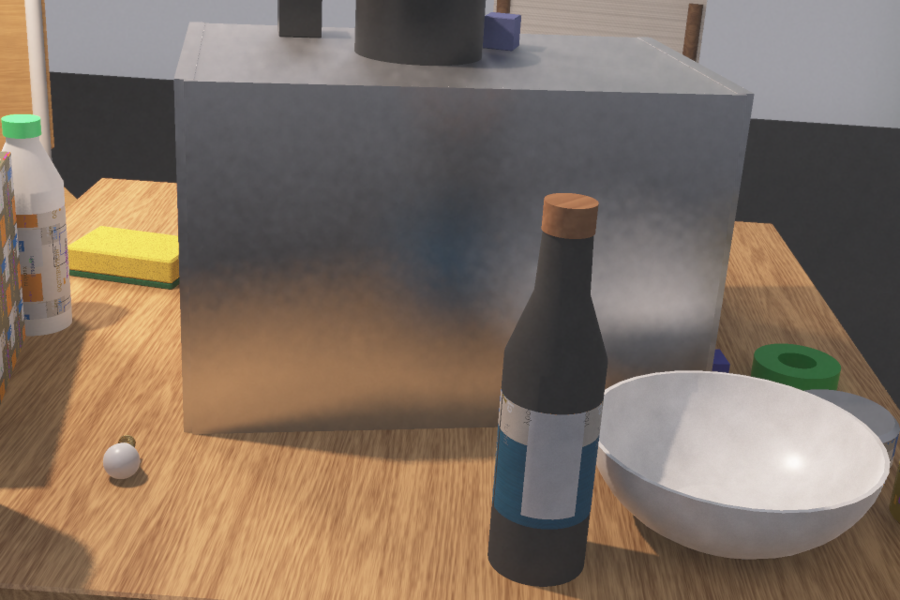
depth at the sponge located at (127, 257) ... 1.11 meters
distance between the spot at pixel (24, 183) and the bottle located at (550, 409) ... 0.52 meters
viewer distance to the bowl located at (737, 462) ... 0.84 meters
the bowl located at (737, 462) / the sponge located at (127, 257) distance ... 0.59 meters
